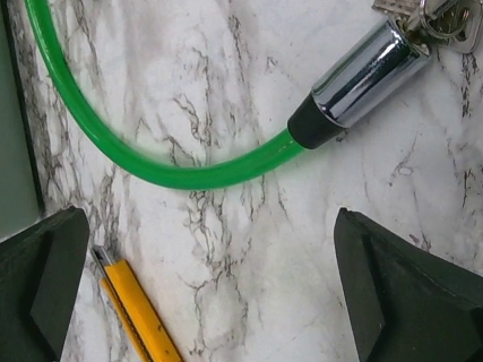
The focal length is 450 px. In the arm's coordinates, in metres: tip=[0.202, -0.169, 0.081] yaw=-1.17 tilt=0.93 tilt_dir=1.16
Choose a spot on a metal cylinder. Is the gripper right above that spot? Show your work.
Metal cylinder: pixel (384, 59)
Where the gripper would land: (321, 178)
Gap right in the picture ~ 0.034 m
Gap up in the picture ~ 0.053 m
Picture right, in the arm's axes = (cos(yaw), sin(yaw)) = (cos(-1.17), sin(-1.17)) = (0.390, -0.921)
Picture up, in the arm's axes = (-sin(yaw), cos(yaw)) = (0.921, 0.390)
Move = gap right * picture right + gap up * picture up = 0.034 * (0.390, -0.921) + 0.053 * (0.921, 0.390) = (0.062, -0.011) m
Goal = tip + move = (0.202, -0.169) + (0.062, -0.011) = (0.264, -0.180) m
Distance to move = sqrt(0.062**2 + (-0.011)**2) = 0.063 m
Lined up (within 0.02 m)? 0.063 >= 0.02, so no
